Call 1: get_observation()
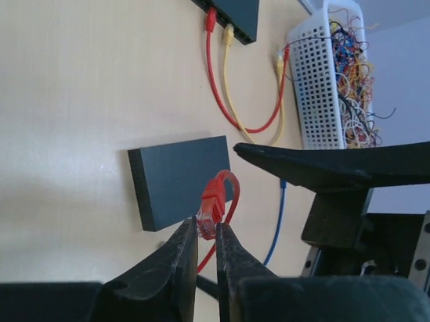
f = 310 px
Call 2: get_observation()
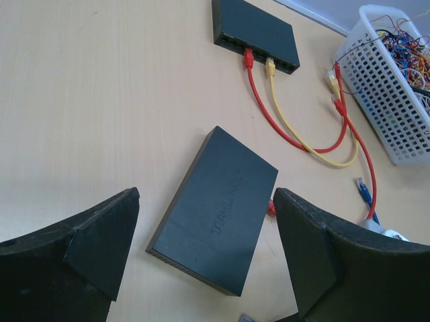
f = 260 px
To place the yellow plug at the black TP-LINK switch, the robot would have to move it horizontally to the left in the image.
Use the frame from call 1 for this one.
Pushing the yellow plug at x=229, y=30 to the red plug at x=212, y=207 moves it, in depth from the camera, closer
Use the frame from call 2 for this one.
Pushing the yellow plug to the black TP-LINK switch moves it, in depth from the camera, closer
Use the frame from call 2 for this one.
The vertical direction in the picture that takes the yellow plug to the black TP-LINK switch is down.
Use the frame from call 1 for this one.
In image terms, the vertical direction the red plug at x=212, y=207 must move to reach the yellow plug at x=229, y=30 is up.
